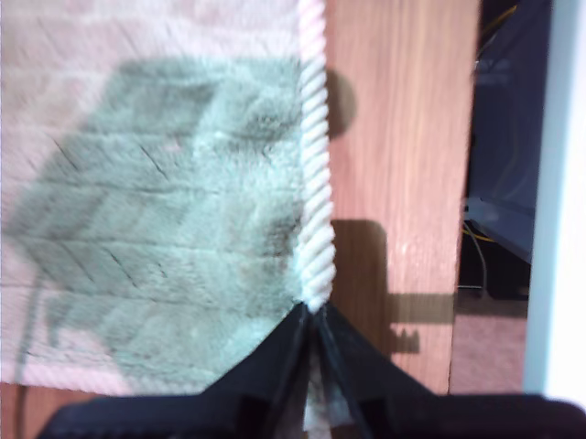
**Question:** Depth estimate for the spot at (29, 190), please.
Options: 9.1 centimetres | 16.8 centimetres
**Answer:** 16.8 centimetres

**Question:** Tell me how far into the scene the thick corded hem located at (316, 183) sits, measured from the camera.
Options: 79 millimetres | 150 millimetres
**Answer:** 150 millimetres

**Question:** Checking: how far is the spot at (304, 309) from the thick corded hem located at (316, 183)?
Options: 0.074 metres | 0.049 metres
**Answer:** 0.049 metres

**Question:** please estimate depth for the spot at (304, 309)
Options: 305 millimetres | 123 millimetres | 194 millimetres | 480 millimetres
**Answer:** 123 millimetres

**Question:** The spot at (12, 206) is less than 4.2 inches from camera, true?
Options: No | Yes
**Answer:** No

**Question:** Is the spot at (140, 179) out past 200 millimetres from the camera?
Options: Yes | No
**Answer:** No

